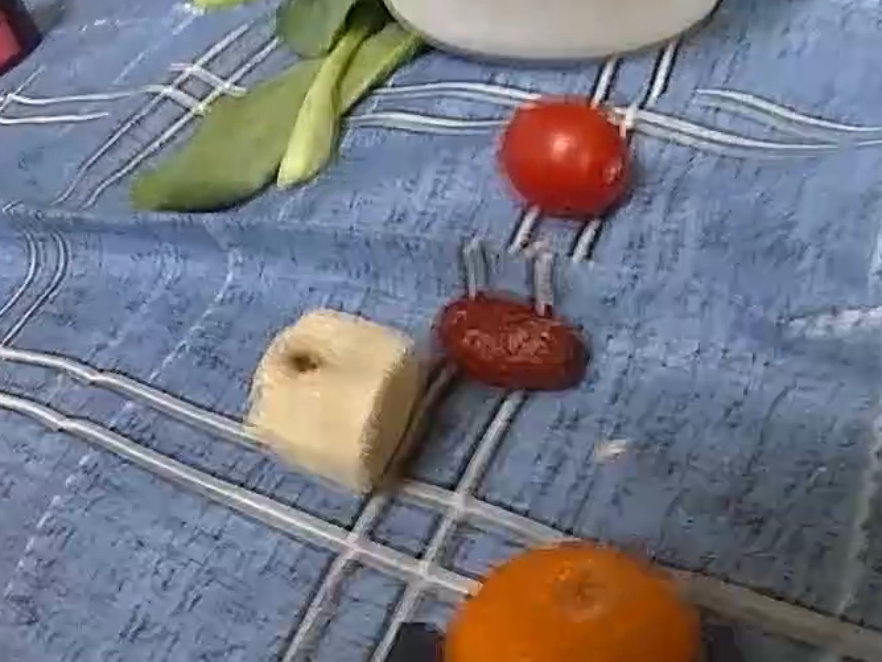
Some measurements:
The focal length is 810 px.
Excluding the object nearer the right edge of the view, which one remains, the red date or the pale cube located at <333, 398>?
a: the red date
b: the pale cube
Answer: b
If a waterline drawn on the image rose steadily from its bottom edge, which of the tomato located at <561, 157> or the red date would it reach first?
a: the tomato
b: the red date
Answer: b
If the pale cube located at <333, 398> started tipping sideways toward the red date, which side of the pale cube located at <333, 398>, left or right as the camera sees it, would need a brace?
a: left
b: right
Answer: b
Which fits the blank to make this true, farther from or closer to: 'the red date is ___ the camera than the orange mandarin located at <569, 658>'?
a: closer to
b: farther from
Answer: b
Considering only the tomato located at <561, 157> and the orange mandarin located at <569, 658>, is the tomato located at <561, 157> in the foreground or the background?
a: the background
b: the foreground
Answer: a
